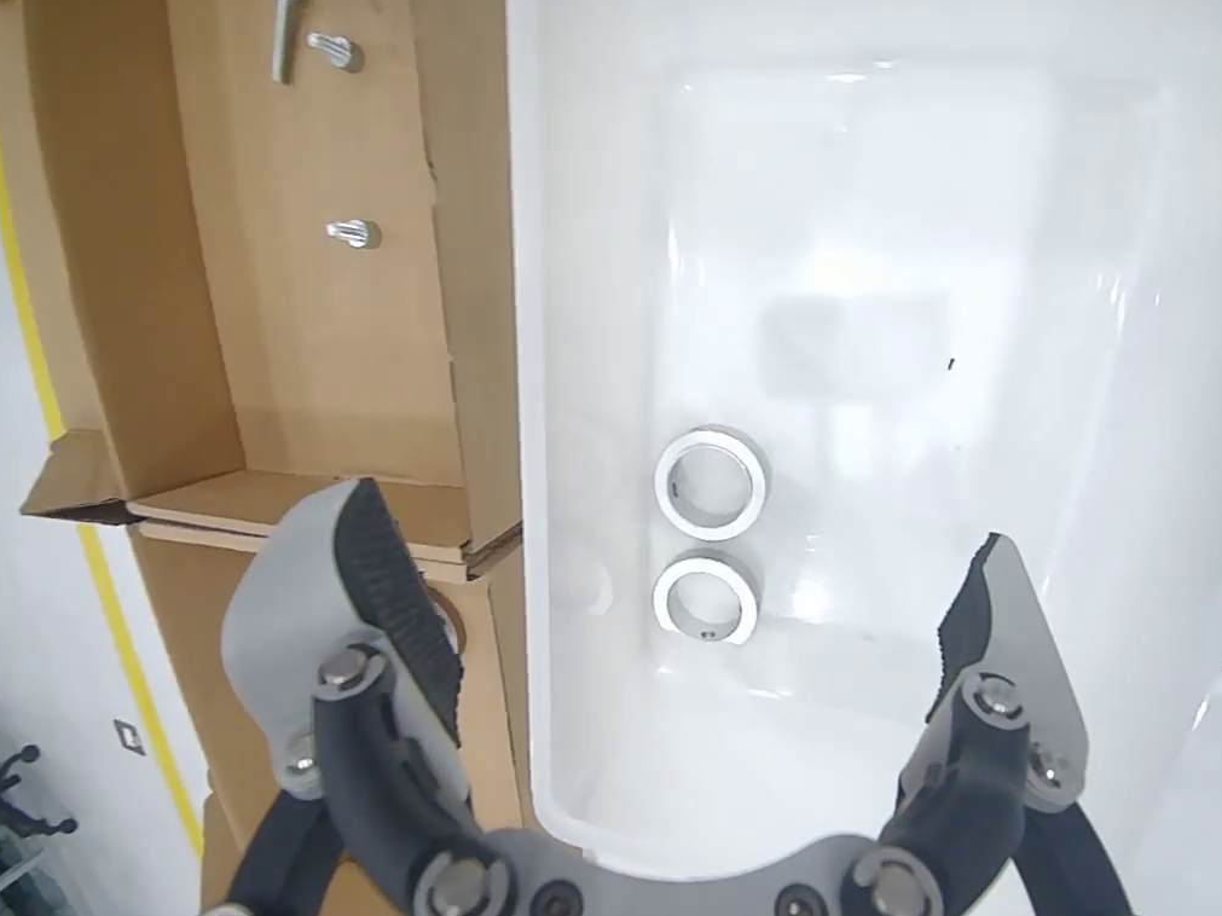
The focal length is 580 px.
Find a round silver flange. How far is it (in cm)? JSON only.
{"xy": [679, 510], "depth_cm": 25.7}
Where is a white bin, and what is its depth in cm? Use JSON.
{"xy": [991, 191], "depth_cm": 19.9}
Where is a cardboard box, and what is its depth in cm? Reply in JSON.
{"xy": [233, 364], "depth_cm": 31.8}
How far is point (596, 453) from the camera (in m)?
0.274
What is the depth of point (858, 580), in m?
0.256
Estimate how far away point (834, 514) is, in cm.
25.0
